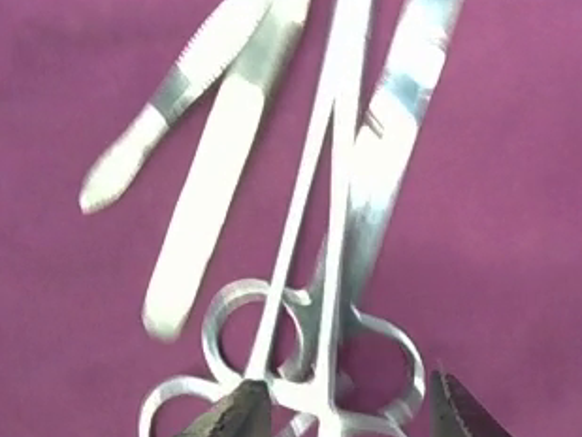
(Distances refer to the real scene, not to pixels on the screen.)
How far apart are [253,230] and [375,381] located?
0.156 feet

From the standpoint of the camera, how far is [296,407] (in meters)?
0.18

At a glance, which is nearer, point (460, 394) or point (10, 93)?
point (460, 394)

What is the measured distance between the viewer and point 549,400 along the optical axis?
0.572ft

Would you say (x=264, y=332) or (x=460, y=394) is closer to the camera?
(x=460, y=394)

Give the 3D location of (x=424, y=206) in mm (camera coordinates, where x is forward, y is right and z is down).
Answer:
(174, 31, -3)

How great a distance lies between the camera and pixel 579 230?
0.17 metres

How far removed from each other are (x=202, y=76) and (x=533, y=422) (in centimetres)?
11.4

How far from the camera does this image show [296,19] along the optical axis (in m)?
0.17

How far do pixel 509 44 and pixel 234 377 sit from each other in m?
0.10

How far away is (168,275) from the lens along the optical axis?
0.18m

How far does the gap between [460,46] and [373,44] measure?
1.9 cm

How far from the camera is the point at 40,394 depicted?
0.636 ft

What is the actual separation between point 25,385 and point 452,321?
110 mm

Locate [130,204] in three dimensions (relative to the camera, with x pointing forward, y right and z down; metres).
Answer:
(0.185, -0.038, -0.003)

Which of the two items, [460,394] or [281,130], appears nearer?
[460,394]

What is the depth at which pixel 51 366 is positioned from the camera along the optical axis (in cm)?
19.3

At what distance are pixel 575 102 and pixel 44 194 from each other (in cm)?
12.7

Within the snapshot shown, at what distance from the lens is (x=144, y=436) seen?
0.19m

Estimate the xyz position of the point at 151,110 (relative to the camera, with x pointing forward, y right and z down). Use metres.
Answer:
(0.180, -0.032, -0.025)

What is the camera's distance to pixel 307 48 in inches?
6.85
